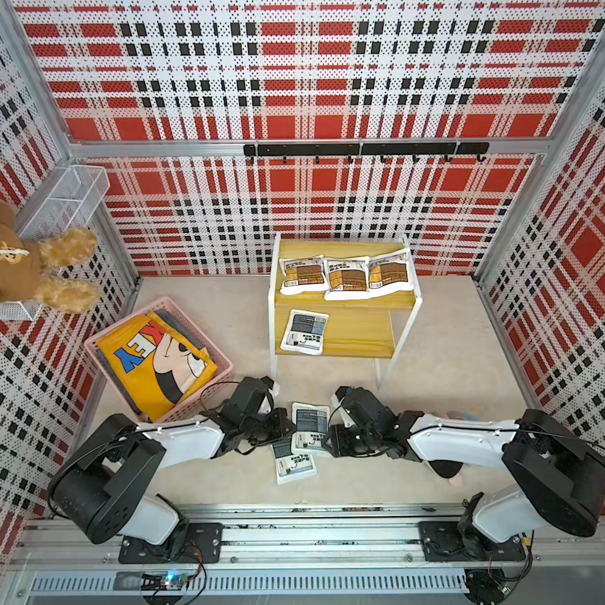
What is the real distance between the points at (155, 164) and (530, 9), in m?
0.888
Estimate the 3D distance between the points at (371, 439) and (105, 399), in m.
0.696
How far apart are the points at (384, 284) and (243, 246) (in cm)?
61.6
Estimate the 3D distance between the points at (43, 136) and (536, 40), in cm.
109.7
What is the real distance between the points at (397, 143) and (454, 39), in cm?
22.3
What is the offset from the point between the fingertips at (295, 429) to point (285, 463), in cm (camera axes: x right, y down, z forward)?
-2.2, 6.4, -3.9
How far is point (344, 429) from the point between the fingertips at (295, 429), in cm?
14.2
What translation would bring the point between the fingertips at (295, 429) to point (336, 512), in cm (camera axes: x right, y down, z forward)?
9.1, 16.2, -6.8
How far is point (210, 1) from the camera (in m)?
0.714
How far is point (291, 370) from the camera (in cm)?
100.9
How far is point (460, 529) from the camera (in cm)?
67.4
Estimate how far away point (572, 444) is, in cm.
46.8
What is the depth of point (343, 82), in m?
0.819
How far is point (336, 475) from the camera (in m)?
0.839
